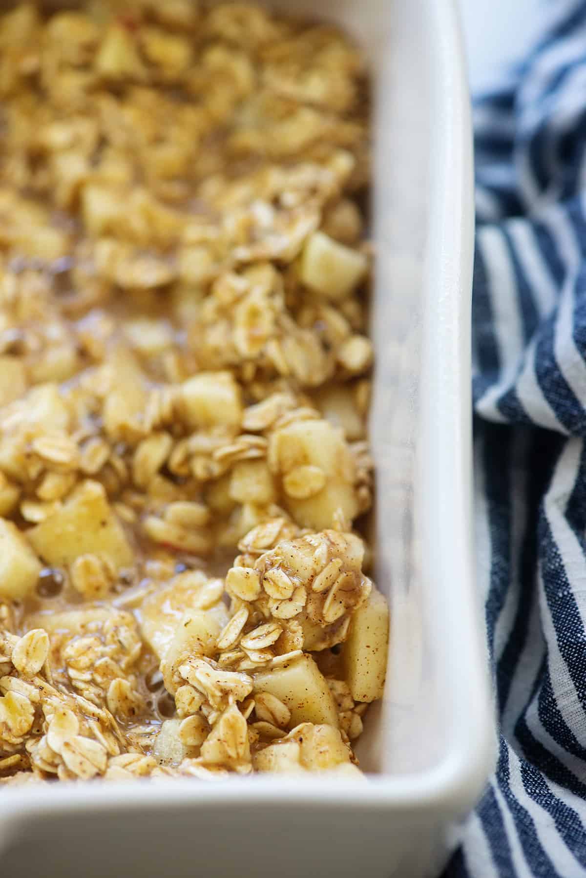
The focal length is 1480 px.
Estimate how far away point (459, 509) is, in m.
0.24
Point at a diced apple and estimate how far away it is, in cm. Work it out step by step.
Location: (367, 649)
Edge pixels: (362, 700), (373, 588)
Size in the image = √((373 - 362)² + (700 - 588)²) = 113 px
True size ≈ 2.1 cm
Depth = focal length × true size / size in the image = 1480 × 2.1 / 113 = 27.5 cm
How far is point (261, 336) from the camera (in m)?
0.32
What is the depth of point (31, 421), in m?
0.31
